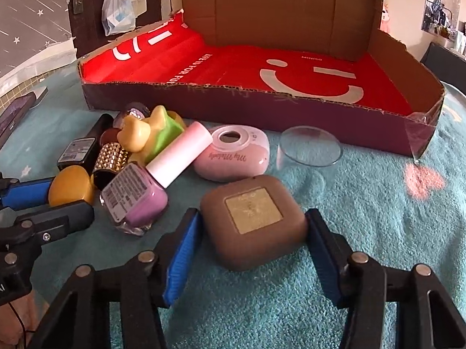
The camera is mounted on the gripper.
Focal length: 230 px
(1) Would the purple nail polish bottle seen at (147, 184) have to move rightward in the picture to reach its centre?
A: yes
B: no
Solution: A
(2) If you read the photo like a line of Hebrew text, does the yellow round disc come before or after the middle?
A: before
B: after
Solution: B
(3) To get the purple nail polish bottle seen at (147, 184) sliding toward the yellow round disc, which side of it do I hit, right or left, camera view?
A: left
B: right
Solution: B
